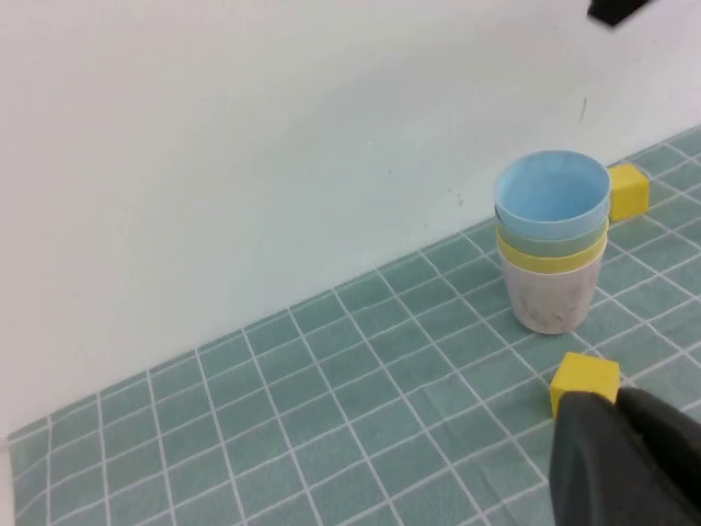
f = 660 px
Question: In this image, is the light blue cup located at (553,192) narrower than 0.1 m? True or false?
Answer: True

